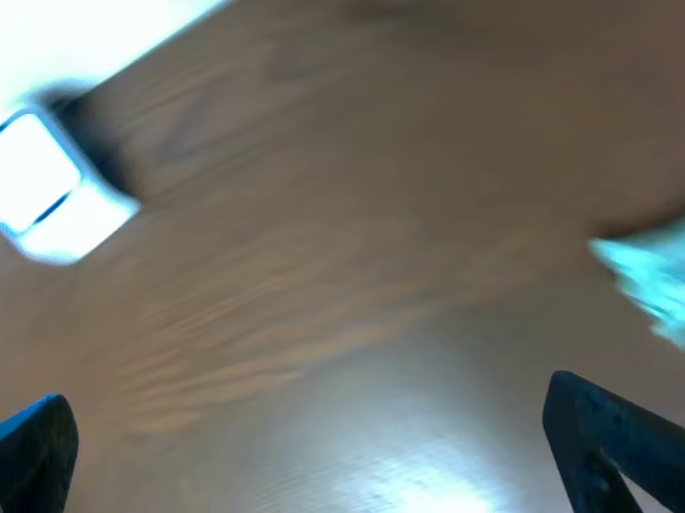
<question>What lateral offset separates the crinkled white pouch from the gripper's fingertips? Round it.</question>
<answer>right: 11 inches</answer>
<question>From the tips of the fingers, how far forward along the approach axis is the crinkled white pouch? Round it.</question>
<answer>about 9 inches</answer>
